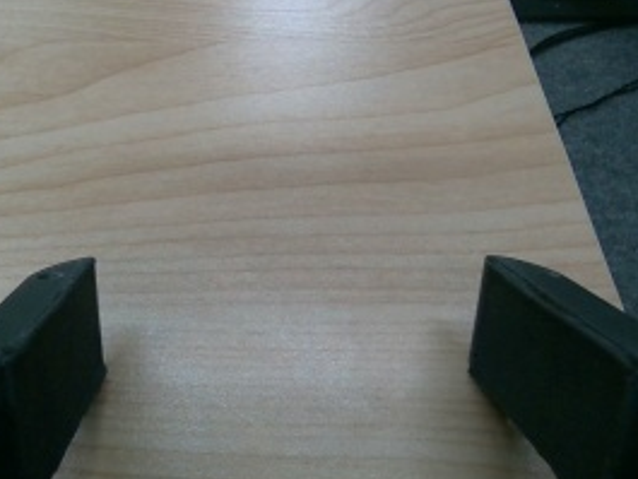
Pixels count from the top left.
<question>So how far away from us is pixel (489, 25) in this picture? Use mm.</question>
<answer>165 mm</answer>
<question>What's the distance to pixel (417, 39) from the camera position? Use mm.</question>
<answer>159 mm</answer>
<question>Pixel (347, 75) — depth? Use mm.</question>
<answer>149 mm</answer>
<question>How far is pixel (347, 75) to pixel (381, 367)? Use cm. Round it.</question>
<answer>8 cm</answer>
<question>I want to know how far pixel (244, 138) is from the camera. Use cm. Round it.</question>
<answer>13 cm</answer>
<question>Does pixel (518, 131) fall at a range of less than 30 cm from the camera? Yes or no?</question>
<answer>yes</answer>
